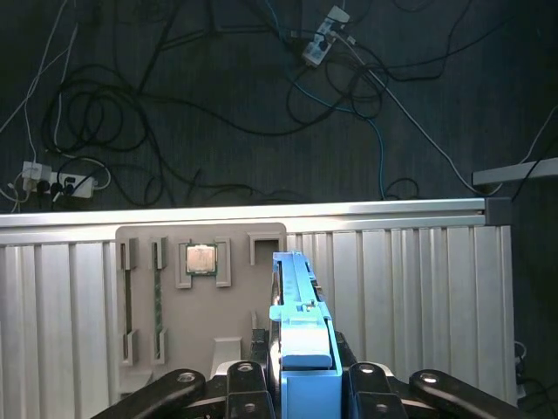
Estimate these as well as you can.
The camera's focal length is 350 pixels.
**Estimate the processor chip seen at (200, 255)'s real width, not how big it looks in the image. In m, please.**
0.034 meters

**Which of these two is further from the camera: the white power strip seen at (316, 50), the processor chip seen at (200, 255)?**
the white power strip

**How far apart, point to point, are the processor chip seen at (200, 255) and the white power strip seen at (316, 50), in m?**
1.114 meters

